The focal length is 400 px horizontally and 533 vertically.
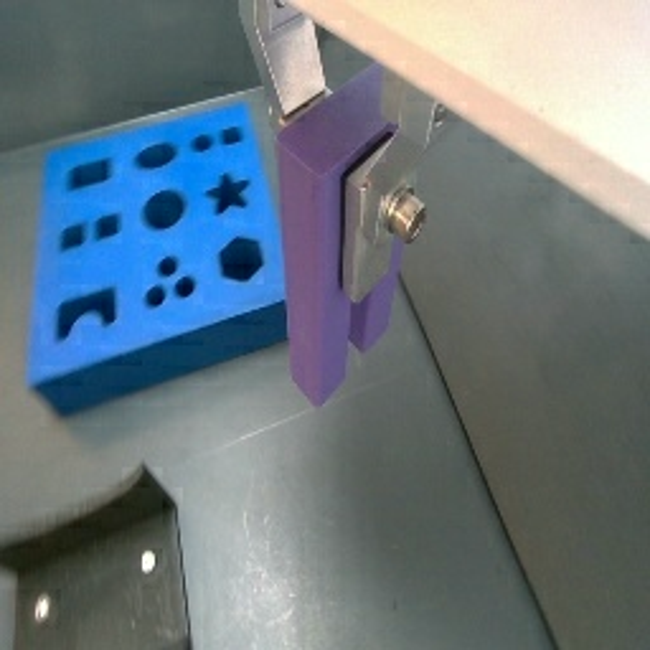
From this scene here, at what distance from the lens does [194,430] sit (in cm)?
35.3

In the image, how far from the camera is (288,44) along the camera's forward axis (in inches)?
4.95

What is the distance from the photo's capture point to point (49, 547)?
11.12 inches

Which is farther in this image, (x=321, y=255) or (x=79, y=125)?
(x=79, y=125)

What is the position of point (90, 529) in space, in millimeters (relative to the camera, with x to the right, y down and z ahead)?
(-165, 112, 285)

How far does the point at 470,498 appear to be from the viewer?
328 millimetres

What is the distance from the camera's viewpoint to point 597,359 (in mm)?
278

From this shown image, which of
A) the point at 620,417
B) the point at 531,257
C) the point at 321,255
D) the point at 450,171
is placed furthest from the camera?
the point at 450,171

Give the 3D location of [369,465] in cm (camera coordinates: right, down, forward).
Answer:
(4.5, 9.1, 33.9)

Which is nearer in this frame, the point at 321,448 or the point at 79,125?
the point at 321,448

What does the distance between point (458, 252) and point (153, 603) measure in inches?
13.20

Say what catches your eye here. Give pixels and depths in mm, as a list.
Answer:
- holed blue board (158, 242): 380 mm

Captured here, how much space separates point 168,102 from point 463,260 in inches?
16.86

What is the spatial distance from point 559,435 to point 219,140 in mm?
393

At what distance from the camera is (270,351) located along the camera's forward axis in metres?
0.387

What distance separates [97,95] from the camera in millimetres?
514

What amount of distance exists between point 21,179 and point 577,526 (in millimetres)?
642

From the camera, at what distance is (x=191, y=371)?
0.377m
